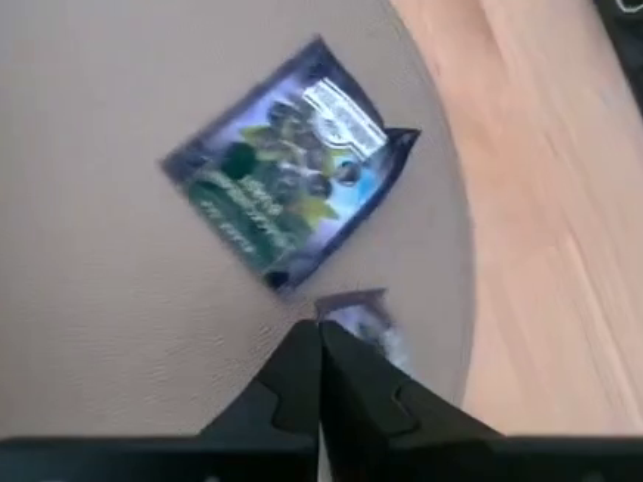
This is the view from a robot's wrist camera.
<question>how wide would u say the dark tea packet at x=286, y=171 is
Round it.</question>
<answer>around 7cm</answer>
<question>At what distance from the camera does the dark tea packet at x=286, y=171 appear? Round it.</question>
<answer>around 17cm</answer>
